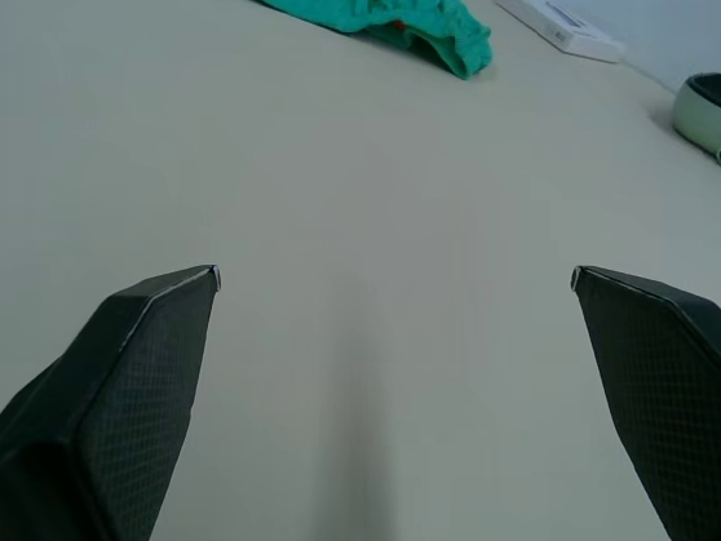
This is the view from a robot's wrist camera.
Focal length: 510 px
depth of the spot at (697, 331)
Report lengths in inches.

It's 2.6 in away.

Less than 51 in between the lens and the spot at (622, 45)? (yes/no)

yes

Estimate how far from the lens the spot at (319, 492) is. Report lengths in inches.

About 5.3 in.

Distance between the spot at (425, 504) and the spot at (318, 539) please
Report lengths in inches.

Looks like 1.2 in.

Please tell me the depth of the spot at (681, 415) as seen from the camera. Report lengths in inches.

2.6 in or so.

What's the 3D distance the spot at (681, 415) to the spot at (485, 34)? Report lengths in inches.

They're about 16.3 in apart.

